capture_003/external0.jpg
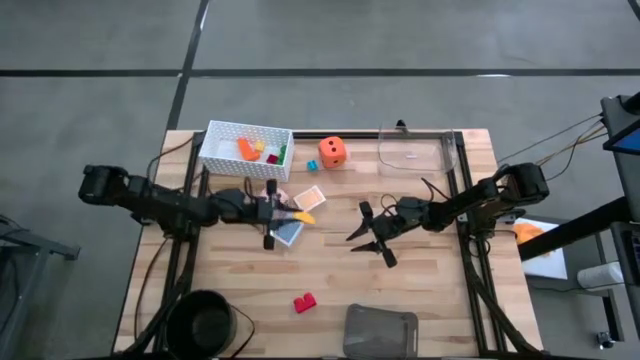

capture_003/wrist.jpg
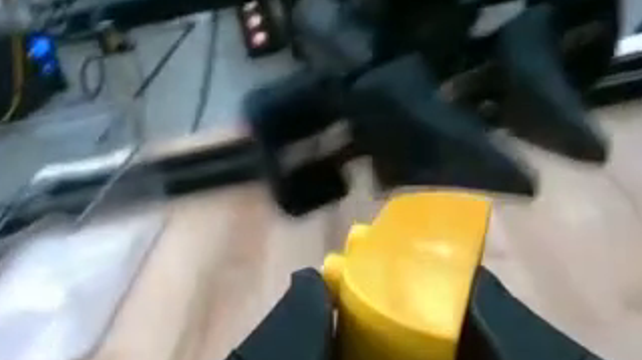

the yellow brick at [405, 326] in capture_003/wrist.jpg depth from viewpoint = 0.087 m.
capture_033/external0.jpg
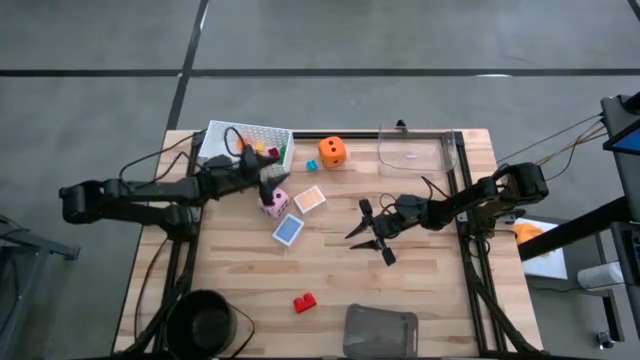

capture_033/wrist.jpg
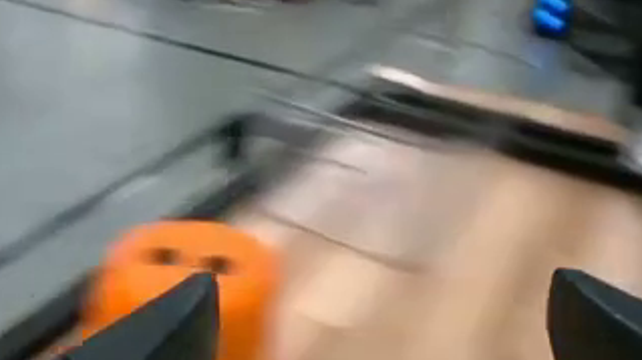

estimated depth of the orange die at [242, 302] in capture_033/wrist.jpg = 0.310 m.
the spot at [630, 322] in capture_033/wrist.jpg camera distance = 0.084 m.
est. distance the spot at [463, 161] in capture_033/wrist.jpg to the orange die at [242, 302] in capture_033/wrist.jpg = 0.369 m.
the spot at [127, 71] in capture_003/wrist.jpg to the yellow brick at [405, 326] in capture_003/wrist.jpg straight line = 1.217 m.
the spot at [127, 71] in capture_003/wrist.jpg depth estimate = 1.225 m.
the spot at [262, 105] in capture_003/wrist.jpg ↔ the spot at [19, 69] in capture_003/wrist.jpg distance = 4.448 m.
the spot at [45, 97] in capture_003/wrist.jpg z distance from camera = 4.461 m.
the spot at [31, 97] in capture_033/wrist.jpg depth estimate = 2.772 m.
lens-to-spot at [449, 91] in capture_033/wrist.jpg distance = 0.742 m.
